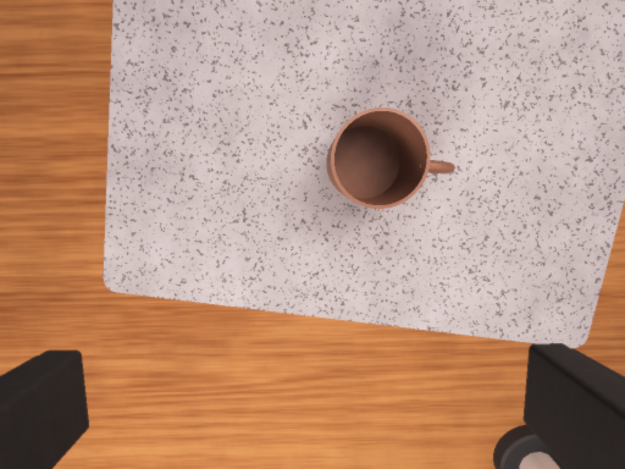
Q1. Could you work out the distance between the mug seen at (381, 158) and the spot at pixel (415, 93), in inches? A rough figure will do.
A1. 3in.

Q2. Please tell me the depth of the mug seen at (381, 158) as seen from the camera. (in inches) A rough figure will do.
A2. 16in.

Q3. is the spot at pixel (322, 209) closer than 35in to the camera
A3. Yes.

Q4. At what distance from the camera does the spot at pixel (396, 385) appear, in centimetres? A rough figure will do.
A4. 46cm.

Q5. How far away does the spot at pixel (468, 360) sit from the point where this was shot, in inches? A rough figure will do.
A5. 18in.

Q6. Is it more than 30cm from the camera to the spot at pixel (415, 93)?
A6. Yes.

